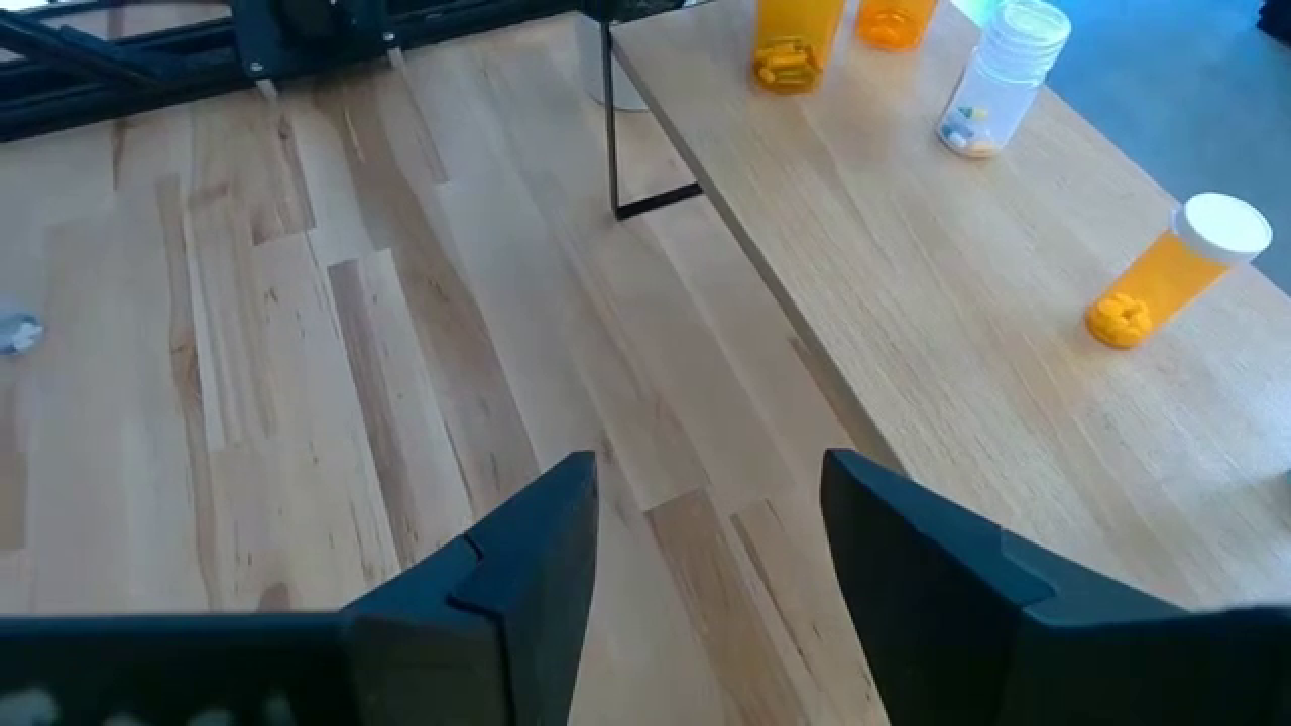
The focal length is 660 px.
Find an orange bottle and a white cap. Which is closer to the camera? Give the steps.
Orange bottle: pixel (799, 63), depth ≈ 32.7 cm
White cap: pixel (1221, 224), depth ≈ 21.1 cm
Comparison: 21.1 < 32.7
Closer: white cap
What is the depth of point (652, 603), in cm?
34.5
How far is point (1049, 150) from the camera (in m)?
0.314
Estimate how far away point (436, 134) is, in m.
0.524
